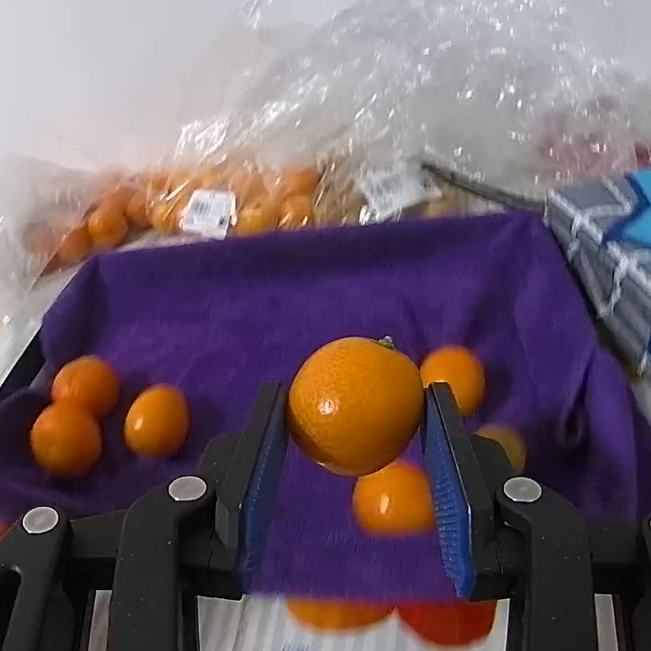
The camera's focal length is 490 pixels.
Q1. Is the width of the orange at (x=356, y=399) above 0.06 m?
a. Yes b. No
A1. b. No

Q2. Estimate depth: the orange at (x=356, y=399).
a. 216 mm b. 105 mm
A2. b. 105 mm

